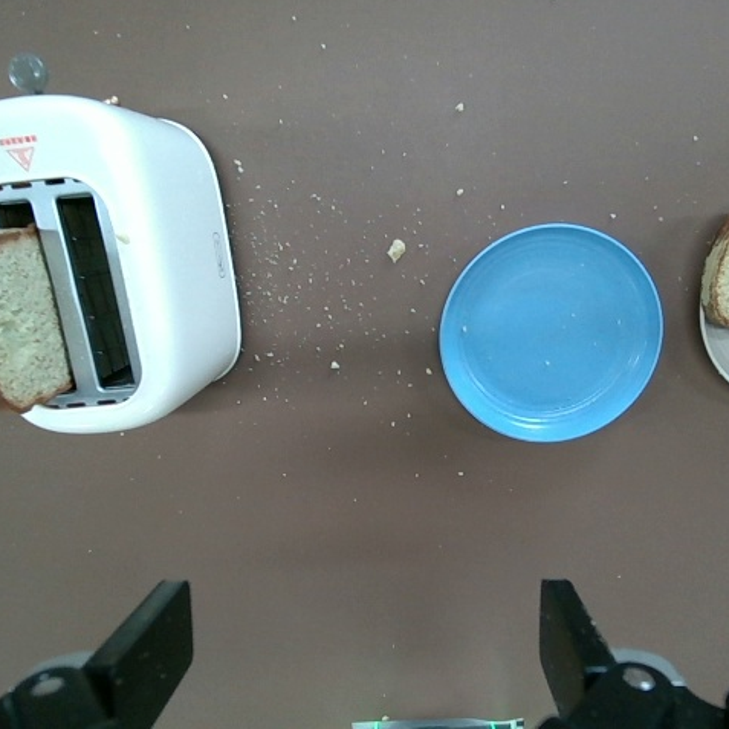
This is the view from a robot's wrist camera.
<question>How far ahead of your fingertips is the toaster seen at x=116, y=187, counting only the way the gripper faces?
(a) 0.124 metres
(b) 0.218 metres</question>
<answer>(b)</answer>
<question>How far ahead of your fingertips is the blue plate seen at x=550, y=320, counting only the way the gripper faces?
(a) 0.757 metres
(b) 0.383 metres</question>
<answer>(b)</answer>
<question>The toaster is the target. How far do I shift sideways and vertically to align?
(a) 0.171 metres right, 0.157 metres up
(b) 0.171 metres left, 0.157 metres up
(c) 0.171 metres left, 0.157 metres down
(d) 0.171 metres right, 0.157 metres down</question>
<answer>(b)</answer>
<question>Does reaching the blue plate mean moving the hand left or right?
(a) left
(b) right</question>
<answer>(b)</answer>
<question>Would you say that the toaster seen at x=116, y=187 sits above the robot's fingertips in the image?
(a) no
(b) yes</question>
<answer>(b)</answer>
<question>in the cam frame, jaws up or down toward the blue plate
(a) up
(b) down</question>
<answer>(a)</answer>
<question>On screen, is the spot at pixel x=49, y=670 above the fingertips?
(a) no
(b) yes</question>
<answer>(a)</answer>
